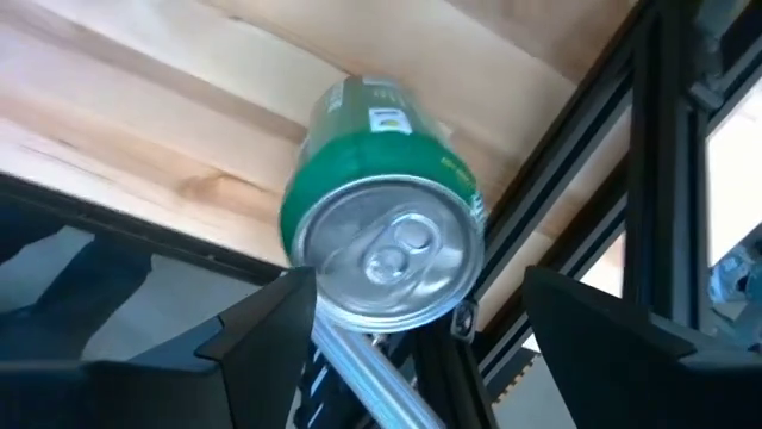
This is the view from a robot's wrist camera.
From the camera's view, can you rule out the black metal frame rail seen at (667, 179) being to the left of the green can seen at (381, 243)?
A. yes B. no
-> A. yes
If the photo were rotated 90 degrees clockwise, would the black metal frame rail seen at (667, 179) appear above or below the green can seen at (381, 243)?
A. above B. below
-> B. below
